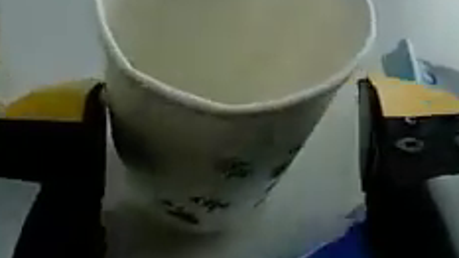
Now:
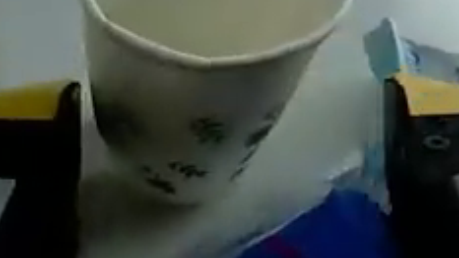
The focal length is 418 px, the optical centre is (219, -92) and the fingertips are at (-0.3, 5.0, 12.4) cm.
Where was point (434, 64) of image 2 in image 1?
[450, 84]
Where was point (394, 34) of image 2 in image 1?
[411, 56]
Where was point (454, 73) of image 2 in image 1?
out of view
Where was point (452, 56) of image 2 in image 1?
out of view
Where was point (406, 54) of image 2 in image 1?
[423, 75]
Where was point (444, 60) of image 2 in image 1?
out of view
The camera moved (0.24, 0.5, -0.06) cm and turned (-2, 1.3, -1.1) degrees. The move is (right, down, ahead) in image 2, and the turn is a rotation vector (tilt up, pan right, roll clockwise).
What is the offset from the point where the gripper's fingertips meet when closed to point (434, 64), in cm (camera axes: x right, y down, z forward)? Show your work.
In image 1: (450, 84)
Lens distortion: too large to triangulate
Estimated depth ≈ 16.4 cm
Right of the camera ≈ 9.9 cm
Down from the camera ≈ 7.1 cm
From the fingertips = (right, down, depth) - fingertips = (9.9, 7.1, 16.4) - (-0.3, 5.0, 12.4) = (10.2, 2.1, 4.0) cm
Would closing now pinch that exact spot? no
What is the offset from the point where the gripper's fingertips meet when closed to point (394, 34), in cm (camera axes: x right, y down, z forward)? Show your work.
In image 1: (411, 56)
Lens distortion: too large to triangulate
Estimated depth ≈ 16.0 cm
Right of the camera ≈ 7.4 cm
Down from the camera ≈ 5.3 cm
From the fingertips = (right, down, depth) - fingertips = (7.4, 5.3, 16.0) - (-0.3, 5.0, 12.4) = (7.7, 0.3, 3.6) cm
Would closing now pinch that exact spot? no
